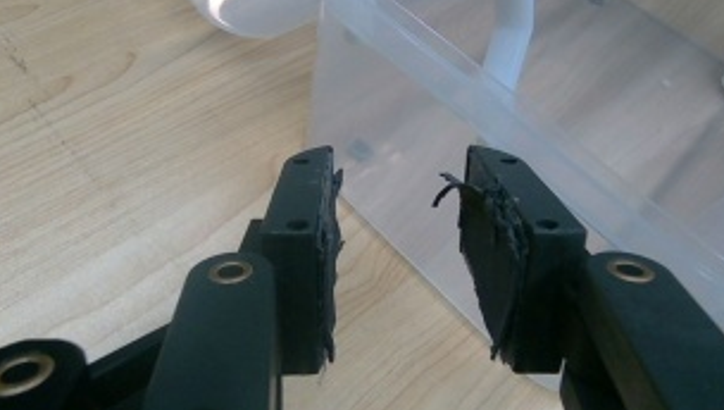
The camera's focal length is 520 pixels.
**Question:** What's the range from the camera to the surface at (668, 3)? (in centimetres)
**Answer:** It's roughly 40.6 centimetres from the lens.

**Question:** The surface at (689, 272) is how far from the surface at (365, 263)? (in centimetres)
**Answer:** It comes to 12.6 centimetres.

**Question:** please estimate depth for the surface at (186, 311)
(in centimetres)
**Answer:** 6.7 centimetres, roughly.

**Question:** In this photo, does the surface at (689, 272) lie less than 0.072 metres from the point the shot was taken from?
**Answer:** No

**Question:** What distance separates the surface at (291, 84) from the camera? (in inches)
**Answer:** It's 10.8 inches away.

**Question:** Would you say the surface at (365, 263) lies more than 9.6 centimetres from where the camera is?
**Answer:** Yes

